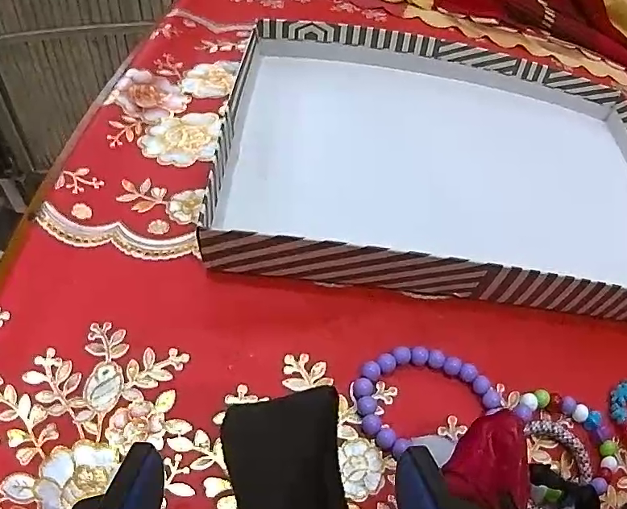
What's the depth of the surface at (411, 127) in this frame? Approx. 352mm
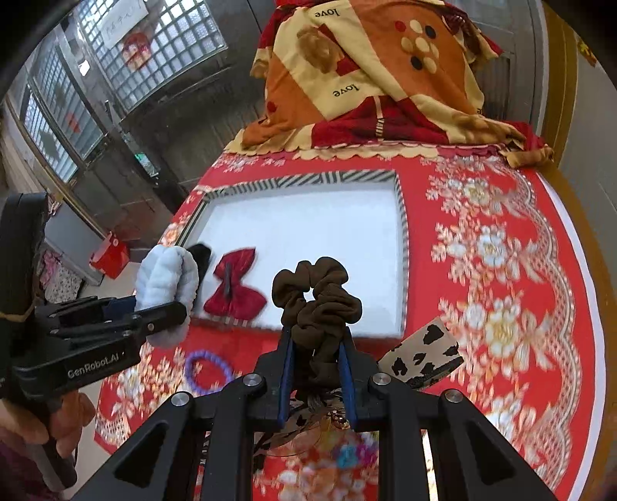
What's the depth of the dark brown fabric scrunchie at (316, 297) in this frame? Approx. 122mm
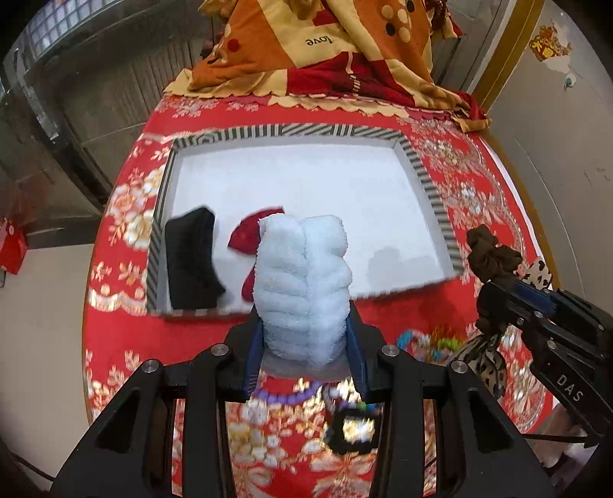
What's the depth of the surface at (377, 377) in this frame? Approx. 68mm
